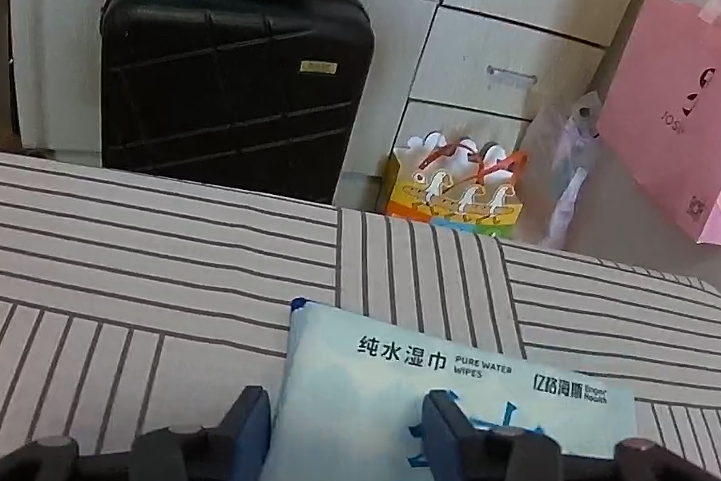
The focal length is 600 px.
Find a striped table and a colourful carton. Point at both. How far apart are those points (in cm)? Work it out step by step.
Striped table: pixel (58, 296), depth ≈ 18.1 cm
Colourful carton: pixel (455, 187), depth ≈ 105.4 cm
Gap in the image plane ≈ 33.3 cm
Depth gap = 105.4 − 18.1 = 87.3 cm
Straight-line distance = √(gap in the image plane² + depth gap²) = √(33.3² + 87.3²) = 93.4 cm
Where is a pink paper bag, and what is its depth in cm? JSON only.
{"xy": [715, 103], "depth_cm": 62.5}
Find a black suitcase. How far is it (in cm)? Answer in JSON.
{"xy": [234, 87], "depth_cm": 73.0}
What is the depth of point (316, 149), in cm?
82.4
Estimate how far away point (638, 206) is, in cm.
87.5
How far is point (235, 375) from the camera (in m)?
0.179
